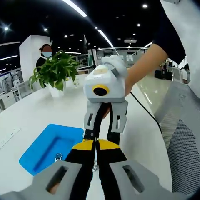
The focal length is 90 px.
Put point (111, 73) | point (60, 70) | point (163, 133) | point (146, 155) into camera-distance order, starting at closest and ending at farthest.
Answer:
point (111, 73)
point (146, 155)
point (163, 133)
point (60, 70)

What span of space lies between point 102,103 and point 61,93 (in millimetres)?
541

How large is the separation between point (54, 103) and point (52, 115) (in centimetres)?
14.9

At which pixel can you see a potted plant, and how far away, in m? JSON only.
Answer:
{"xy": [56, 70], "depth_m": 0.452}

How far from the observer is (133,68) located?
0.714 ft

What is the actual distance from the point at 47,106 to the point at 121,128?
49.9 centimetres

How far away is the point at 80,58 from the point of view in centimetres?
508.0

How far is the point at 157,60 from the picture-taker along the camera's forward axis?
19.6cm

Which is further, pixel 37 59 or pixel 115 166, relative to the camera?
pixel 37 59

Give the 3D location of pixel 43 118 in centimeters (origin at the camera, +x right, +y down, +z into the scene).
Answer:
(-27.8, 9.2, 36.1)

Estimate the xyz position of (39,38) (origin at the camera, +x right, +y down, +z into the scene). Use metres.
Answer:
(-2.258, -2.394, 2.130)

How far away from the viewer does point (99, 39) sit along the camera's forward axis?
430.4 centimetres

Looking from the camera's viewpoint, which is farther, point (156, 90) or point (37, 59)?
point (156, 90)

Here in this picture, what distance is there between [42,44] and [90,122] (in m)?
3.785

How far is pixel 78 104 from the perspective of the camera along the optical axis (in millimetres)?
474

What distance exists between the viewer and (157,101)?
2216mm

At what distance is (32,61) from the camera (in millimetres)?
2136

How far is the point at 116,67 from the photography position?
5.46 inches
